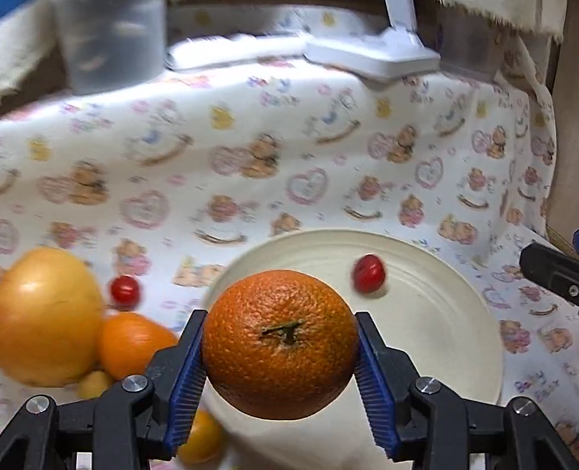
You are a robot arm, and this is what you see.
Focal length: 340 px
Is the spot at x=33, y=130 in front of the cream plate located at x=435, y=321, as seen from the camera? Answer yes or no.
yes
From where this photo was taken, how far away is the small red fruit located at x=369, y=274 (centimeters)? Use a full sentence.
In camera coordinates, the small red fruit located at x=369, y=274 has a depth of 24.5 cm.
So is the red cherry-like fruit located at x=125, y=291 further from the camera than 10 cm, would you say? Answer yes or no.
yes
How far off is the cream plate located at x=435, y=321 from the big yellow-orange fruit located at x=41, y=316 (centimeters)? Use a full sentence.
The real-world distance between the big yellow-orange fruit located at x=41, y=316 and the cream plate located at x=435, y=321 is approximately 24.8 cm.
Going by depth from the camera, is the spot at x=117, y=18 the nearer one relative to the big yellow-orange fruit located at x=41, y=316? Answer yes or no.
no
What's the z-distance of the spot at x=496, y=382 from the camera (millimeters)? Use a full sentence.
The camera sees the spot at x=496, y=382 at a depth of 160 mm.
